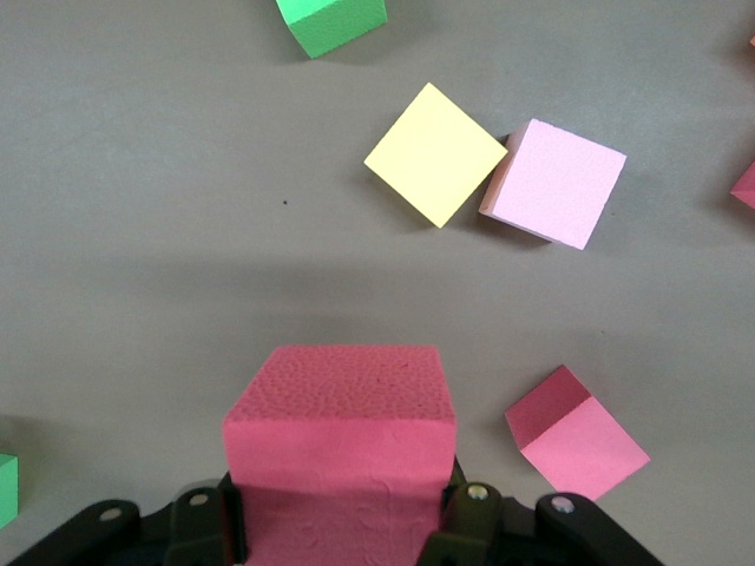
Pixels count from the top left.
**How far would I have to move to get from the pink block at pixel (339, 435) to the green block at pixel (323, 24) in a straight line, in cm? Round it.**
Roughly 26 centimeters.

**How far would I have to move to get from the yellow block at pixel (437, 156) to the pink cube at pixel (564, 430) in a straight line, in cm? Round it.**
Roughly 19 centimeters.

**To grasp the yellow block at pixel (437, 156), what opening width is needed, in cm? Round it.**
About 6 centimeters, judging by the image.

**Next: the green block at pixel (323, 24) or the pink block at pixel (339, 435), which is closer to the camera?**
the pink block

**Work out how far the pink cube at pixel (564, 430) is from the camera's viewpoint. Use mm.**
290 millimeters from the camera.

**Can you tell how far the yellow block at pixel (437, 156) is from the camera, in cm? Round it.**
27 centimeters from the camera.

